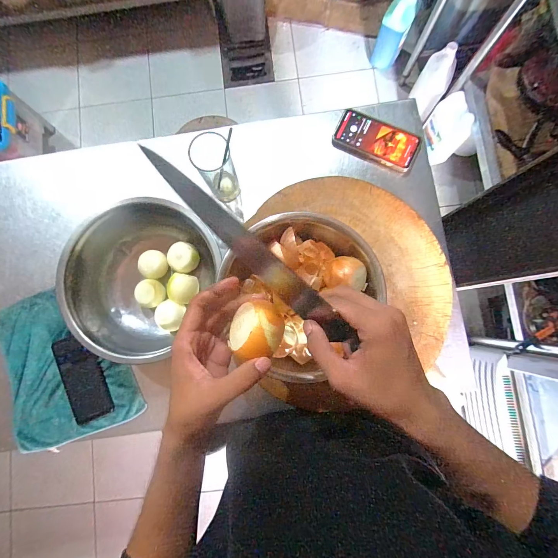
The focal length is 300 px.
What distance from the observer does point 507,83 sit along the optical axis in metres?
1.101

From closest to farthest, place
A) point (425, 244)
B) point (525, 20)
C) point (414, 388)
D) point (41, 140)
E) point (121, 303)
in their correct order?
1. point (414, 388)
2. point (425, 244)
3. point (121, 303)
4. point (525, 20)
5. point (41, 140)

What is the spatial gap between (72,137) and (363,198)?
1.671 m

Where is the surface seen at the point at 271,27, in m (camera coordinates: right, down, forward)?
(-0.041, -1.265, 1.520)

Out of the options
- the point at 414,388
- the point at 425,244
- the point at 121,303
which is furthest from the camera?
the point at 121,303

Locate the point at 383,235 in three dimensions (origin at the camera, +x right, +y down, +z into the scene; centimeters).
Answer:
(17.7, -7.4, 51.9)

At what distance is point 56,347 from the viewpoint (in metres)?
0.578

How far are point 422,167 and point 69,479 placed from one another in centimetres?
195.1

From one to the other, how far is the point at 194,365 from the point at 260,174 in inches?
17.72

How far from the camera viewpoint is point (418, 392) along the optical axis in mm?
278

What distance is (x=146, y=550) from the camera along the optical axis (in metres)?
0.304

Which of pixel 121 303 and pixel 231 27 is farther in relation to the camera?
pixel 231 27

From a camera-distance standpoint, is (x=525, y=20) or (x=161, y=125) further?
(x=161, y=125)

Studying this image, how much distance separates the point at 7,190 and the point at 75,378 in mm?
436

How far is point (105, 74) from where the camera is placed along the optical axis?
158.2cm

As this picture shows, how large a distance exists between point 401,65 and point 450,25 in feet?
0.723

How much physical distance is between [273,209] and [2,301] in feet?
1.956

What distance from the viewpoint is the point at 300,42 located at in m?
1.518

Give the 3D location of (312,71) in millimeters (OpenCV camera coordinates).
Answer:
(164, -1034, 1511)

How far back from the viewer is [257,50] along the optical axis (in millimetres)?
1515

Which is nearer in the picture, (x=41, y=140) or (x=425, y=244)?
(x=425, y=244)

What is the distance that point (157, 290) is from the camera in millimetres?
560

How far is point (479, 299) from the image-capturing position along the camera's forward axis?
4.680ft
